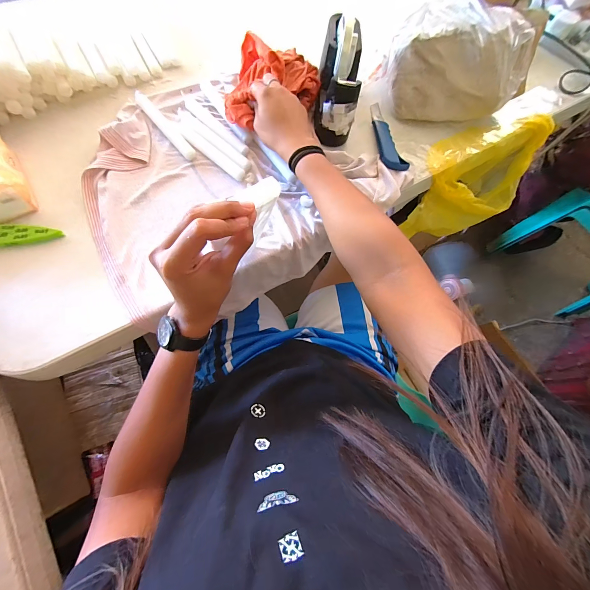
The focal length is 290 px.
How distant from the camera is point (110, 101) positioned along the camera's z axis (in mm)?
505

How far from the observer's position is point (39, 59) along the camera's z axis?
453 mm

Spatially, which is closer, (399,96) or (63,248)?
(63,248)

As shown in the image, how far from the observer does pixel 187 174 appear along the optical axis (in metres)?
0.462

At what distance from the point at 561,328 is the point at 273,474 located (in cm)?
150.6

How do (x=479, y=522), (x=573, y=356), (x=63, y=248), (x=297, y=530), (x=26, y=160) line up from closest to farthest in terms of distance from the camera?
(x=479, y=522)
(x=297, y=530)
(x=63, y=248)
(x=26, y=160)
(x=573, y=356)

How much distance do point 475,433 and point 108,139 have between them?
1.937 ft

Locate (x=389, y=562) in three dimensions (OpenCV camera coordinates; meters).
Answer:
(0.056, 0.157, 0.168)

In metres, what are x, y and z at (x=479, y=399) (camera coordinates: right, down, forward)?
(0.133, 0.075, 0.207)

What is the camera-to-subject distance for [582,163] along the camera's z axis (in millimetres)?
884

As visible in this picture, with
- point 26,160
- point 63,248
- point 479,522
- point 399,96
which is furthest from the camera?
point 399,96

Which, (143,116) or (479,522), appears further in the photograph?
(143,116)

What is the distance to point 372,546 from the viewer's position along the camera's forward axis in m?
0.177

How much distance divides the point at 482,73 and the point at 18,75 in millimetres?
740

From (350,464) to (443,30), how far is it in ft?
2.147

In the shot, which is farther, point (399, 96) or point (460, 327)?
point (399, 96)

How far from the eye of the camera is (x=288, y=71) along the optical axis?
0.473 metres

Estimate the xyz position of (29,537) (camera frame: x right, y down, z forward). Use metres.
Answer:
(-0.281, 0.256, 0.303)

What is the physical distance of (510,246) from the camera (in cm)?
123.6

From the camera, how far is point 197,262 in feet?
0.820

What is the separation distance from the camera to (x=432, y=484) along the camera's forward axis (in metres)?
0.201

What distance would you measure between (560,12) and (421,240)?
655mm

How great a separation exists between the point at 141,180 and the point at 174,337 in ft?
0.995
